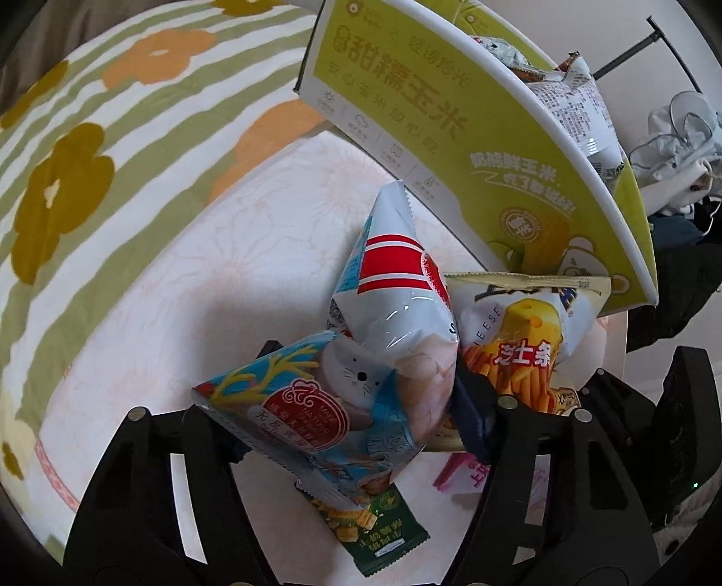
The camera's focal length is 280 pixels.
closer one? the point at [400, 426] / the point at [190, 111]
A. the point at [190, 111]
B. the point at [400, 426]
B

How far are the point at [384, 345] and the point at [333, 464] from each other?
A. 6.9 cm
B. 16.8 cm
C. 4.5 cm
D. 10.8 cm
C

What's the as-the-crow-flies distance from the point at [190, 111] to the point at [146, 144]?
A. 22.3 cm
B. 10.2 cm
B

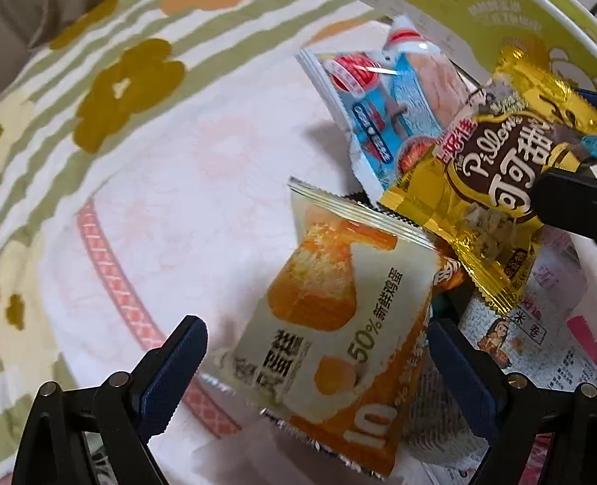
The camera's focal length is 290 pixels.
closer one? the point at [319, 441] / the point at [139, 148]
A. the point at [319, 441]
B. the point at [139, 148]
A

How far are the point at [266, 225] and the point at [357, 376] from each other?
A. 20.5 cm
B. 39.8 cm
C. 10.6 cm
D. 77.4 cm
C

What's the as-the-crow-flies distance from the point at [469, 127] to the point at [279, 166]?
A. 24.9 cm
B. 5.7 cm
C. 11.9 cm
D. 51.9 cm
C

